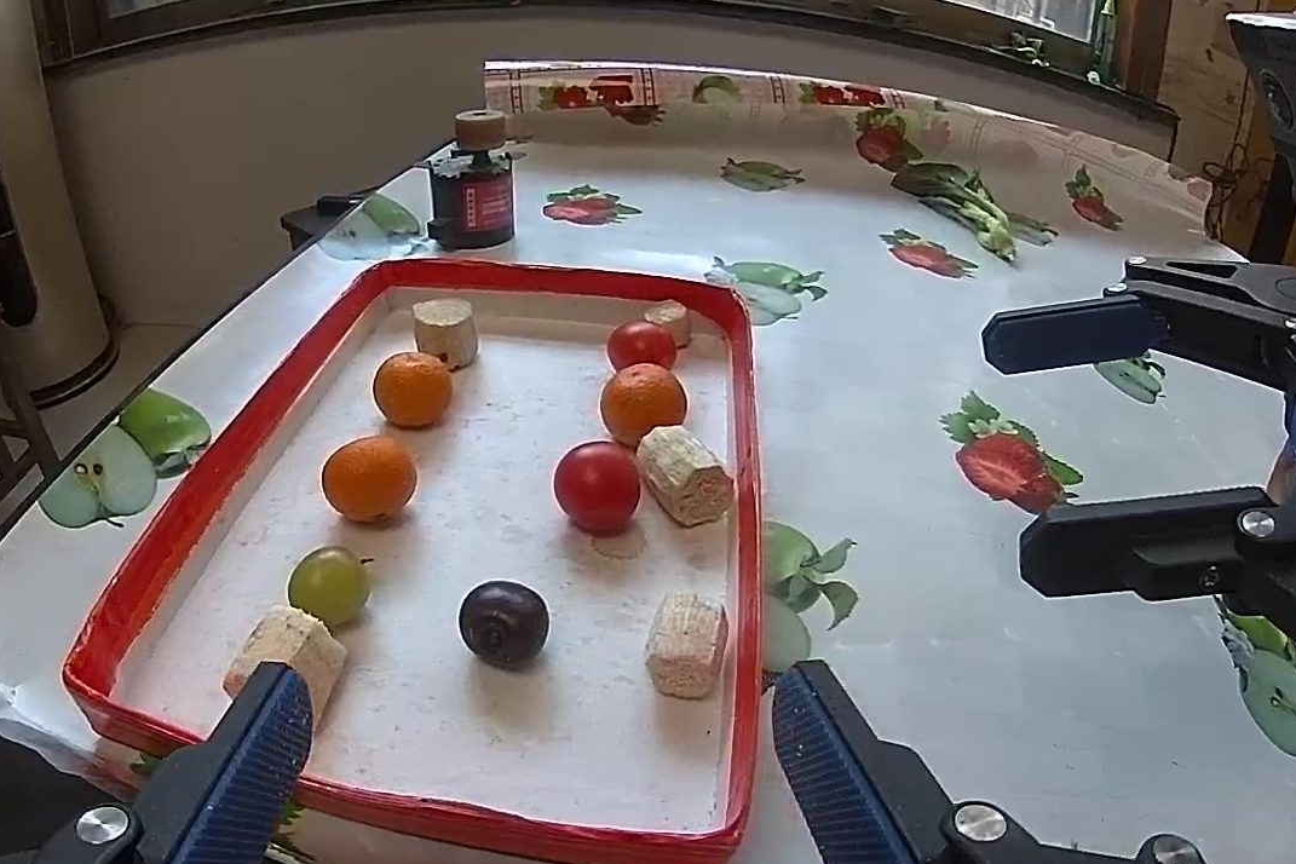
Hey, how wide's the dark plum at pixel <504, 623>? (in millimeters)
About 28 millimeters across.
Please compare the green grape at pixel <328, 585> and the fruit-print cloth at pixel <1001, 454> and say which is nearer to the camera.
The green grape is closer to the camera.
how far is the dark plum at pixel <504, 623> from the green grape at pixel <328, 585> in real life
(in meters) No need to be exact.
Just about 0.06 meters.
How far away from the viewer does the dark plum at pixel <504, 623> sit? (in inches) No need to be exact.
It's roughly 9 inches from the lens.
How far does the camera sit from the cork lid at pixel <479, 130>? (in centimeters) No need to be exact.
That's 45 centimeters.
